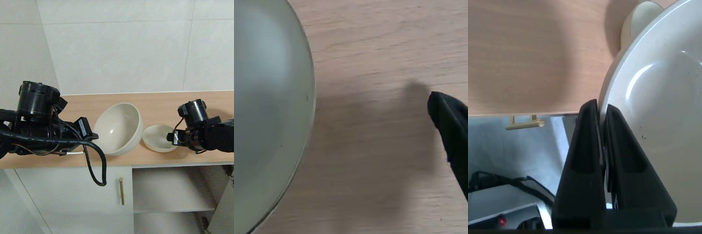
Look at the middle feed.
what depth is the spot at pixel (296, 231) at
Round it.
I'd say 5 in.
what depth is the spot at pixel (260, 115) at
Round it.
I'd say 5 in.
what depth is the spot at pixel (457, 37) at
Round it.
I'd say 6 in.
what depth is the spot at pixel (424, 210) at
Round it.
I'd say 5 in.
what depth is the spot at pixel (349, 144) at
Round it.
I'd say 5 in.
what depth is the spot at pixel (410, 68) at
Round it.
I'd say 6 in.
